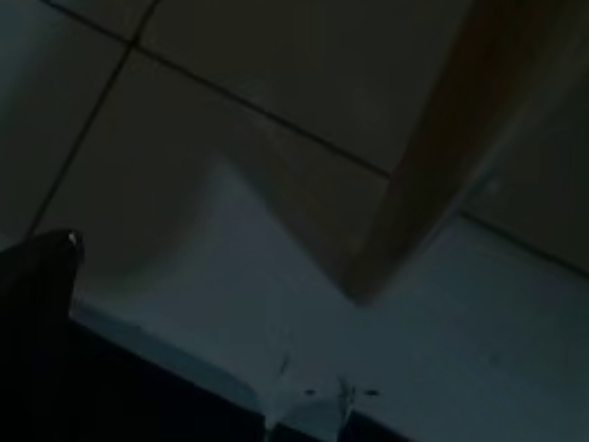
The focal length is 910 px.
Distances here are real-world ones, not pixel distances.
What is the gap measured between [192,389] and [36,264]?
1.866 feet

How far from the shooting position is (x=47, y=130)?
0.663 metres

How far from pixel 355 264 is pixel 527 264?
0.142 m

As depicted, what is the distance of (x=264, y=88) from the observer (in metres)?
0.695

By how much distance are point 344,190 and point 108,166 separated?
17.9 cm

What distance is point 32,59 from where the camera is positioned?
66.9cm

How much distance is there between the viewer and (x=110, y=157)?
0.668 m

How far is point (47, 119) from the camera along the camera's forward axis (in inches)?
26.16

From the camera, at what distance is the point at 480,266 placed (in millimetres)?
709

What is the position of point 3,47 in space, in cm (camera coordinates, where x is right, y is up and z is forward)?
(-22.1, 13.0, 66.7)

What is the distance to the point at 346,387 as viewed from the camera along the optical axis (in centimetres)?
67.4

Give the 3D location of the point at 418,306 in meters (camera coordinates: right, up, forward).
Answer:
(0.092, -0.062, 0.693)

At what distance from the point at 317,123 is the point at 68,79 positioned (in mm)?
194

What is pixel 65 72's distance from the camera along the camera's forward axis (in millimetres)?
672

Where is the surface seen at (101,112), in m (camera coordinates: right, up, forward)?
(-0.145, 0.081, 0.672)

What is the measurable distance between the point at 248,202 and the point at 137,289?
0.339 feet

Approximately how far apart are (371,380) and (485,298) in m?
0.109

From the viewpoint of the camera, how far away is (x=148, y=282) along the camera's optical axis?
26.00 inches
